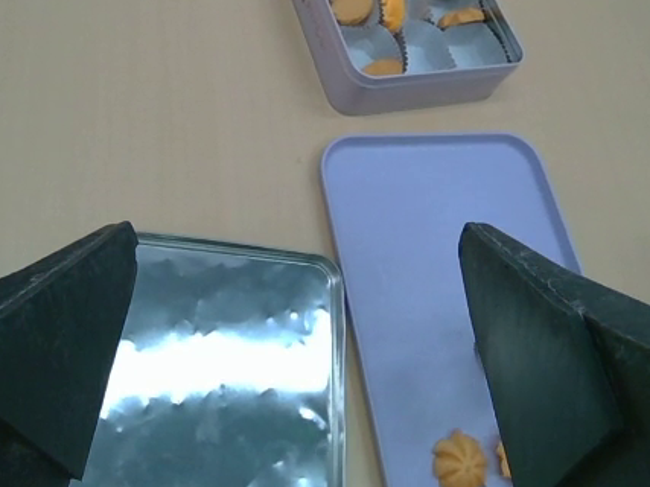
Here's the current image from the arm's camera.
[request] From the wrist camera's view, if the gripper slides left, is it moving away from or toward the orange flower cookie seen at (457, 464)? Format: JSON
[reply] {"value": "away from"}
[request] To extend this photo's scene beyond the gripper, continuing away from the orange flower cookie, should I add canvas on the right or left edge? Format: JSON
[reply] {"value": "left"}
